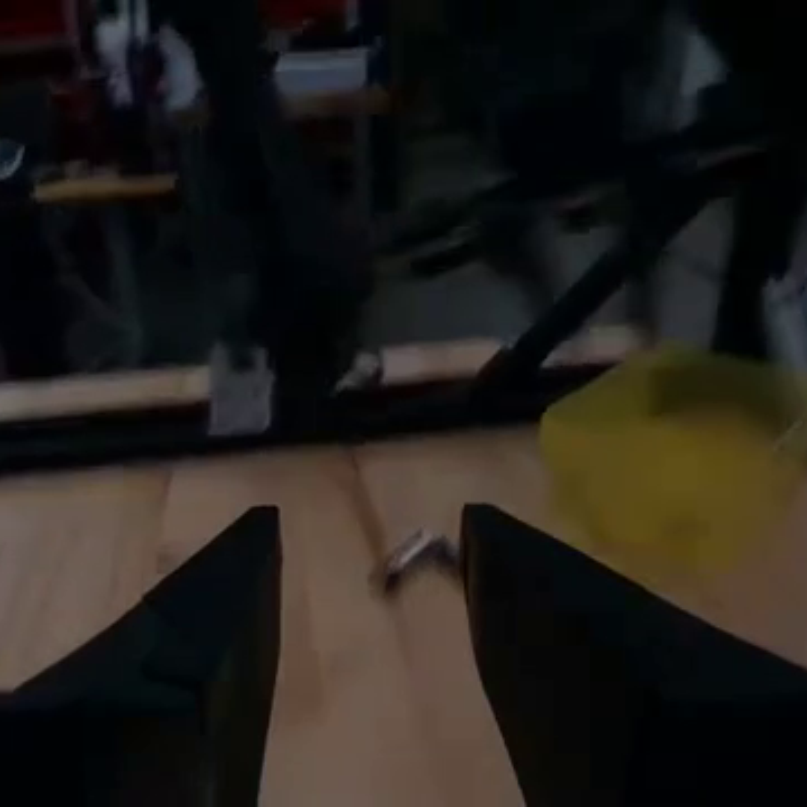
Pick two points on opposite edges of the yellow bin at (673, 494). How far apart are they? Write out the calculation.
Physical size ≈ 18.5 cm
Edges: (542, 429), (797, 488)
Size in pixels = √((797 - 542)² + (488 - 429)²) = 262 px
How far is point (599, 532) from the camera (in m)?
0.465
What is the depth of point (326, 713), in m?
0.349
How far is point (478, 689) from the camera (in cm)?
35.6
